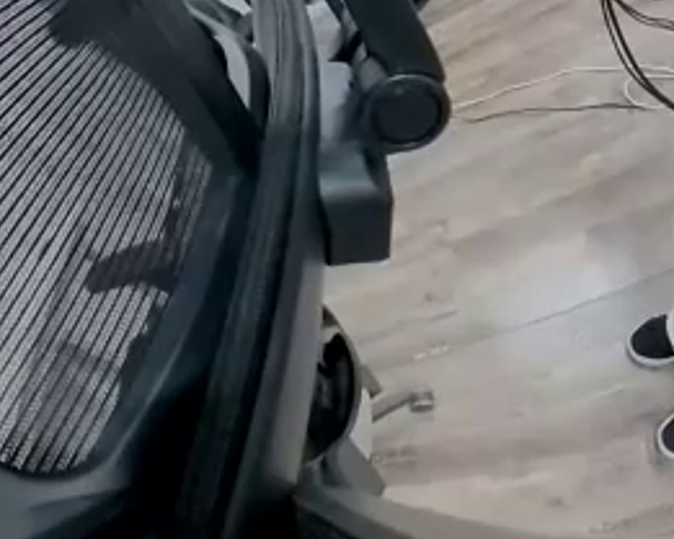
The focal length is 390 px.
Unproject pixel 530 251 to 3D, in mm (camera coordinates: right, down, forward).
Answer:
(502, -50, 1019)

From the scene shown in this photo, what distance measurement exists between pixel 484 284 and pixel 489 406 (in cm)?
31.2

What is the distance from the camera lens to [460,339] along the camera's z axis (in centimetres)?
99.3

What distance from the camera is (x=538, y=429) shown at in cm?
79.7

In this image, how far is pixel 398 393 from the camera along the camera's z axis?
3.258ft

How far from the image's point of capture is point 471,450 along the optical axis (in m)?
0.84

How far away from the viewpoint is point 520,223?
1.07 metres

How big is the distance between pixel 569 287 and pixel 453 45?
122.0 cm

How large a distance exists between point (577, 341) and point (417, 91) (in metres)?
0.79

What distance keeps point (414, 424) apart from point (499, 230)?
0.56m

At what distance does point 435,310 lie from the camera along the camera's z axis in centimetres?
106.9

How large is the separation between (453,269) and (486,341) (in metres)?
0.23

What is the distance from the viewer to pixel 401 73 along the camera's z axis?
0.29 m

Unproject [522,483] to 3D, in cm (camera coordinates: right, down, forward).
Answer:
(40.9, 43.0, 75.4)

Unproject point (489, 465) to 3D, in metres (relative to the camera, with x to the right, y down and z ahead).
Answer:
(0.349, 0.413, 0.804)

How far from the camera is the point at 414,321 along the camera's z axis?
3.551ft

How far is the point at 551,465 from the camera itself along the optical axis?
0.75 m
